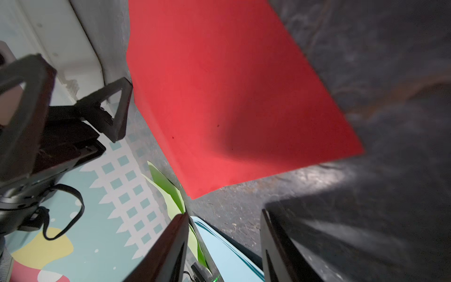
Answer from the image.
<question>Tell me the along-axis distance from the gripper's tips to the red sheet at <232, 97>. Roughly is fine. Reply in plain English.</question>
<answer>16 millimetres or so.</answer>
<question>lateral delta fingertips to the red sheet at <232, 97>
Roughly is fine. Reply in plain English.</question>
<answer>Should be 4 millimetres right.</answer>
